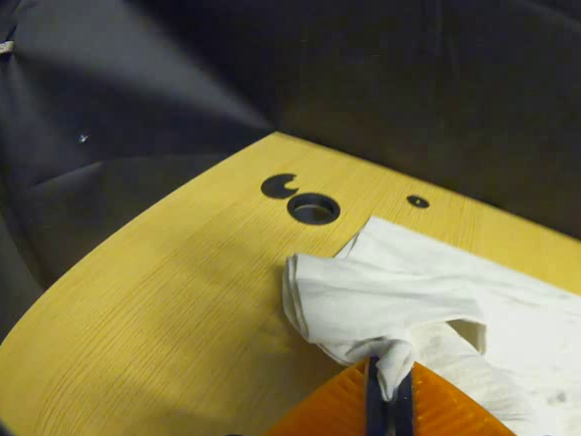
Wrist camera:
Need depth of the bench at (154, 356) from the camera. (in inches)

The depth is 7.0in.

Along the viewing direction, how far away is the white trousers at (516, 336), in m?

Somewhere near 0.184m.

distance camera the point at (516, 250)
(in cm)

Roughly 27.3cm from the viewpoint.

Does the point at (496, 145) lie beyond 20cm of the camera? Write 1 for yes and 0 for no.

1

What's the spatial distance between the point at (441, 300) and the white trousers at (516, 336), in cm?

Around 7.8cm.

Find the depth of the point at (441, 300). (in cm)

It's roughly 19.3cm from the lens.

